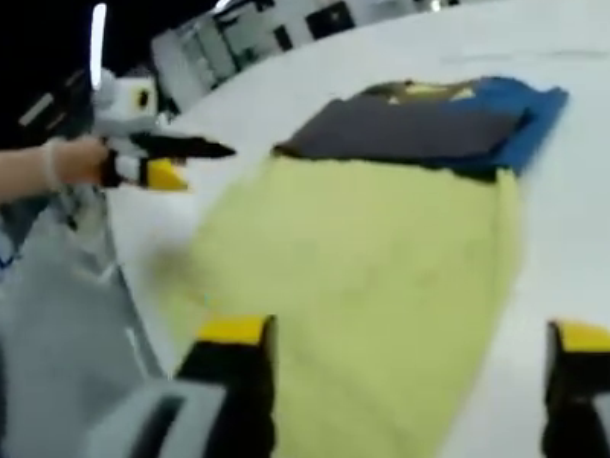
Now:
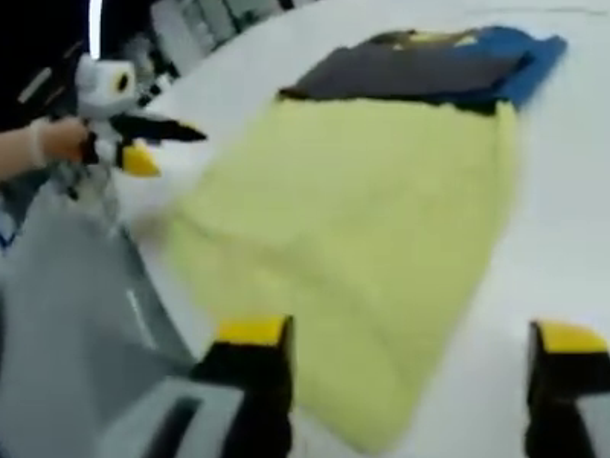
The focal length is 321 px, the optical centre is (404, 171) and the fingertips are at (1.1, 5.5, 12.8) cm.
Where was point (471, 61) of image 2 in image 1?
[470, 121]
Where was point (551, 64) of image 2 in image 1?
[552, 120]
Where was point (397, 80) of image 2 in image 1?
[393, 140]
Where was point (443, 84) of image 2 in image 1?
[440, 148]
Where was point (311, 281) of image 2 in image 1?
[307, 359]
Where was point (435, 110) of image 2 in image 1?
[433, 175]
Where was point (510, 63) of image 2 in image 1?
[509, 122]
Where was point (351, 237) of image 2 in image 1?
[347, 317]
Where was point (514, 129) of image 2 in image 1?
[516, 198]
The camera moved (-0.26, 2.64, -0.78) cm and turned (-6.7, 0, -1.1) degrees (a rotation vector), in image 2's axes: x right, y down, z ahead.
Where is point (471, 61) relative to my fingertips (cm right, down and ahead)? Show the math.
Match in image 1: (470, 121)
Lens distortion: too large to triangulate
Depth by eye ≈ 32.2 cm
Right of the camera ≈ 7.2 cm
Down from the camera ≈ -11.7 cm
From the fingertips = (right, down, depth) − fingertips = (7.2, -11.7, 32.2) − (1.1, 5.5, 12.8) = (6.1, -17.2, 19.4) cm
Between the fingers? no
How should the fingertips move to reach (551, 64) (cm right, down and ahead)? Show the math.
Match in image 1: (552, 120)
Lens distortion: too large to triangulate
Depth by eye ≈ 28.2 cm
Right of the camera ≈ 14.5 cm
Down from the camera ≈ -10.6 cm
From the fingertips = (right, down, depth) − fingertips = (14.5, -10.6, 28.2) − (1.1, 5.5, 12.8) = (13.4, -16.1, 15.4) cm
Between the fingers? no
